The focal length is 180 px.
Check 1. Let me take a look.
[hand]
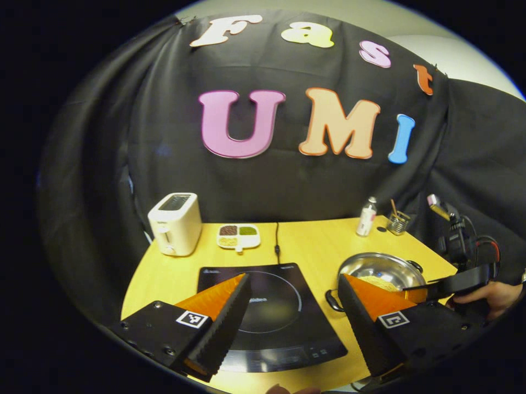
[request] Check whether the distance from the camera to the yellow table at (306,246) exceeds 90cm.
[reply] No
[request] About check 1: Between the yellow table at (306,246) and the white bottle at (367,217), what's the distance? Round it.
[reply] Close to 28cm.
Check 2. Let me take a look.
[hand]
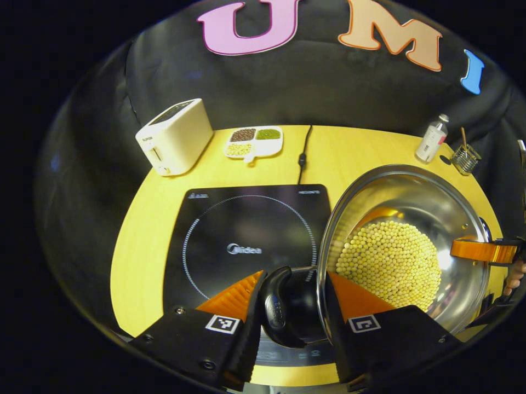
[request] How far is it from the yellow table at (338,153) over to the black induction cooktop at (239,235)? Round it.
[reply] I get 33cm.
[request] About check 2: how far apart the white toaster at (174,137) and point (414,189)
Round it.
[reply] I'd say 46cm.
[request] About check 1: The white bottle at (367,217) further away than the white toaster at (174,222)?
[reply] Yes
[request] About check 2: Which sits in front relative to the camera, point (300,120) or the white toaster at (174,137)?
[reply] It's the white toaster at (174,137).
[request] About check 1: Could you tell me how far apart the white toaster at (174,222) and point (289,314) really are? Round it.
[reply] Straight line: 40cm.
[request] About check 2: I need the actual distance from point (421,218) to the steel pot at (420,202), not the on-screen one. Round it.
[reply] My estimate is 3cm.
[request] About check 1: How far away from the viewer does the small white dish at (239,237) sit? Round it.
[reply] Close to 62cm.
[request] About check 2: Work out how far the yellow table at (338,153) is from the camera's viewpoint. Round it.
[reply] That's 40cm.
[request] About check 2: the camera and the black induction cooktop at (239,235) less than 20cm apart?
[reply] No
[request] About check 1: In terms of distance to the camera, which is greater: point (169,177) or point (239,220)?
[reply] That's point (239,220).
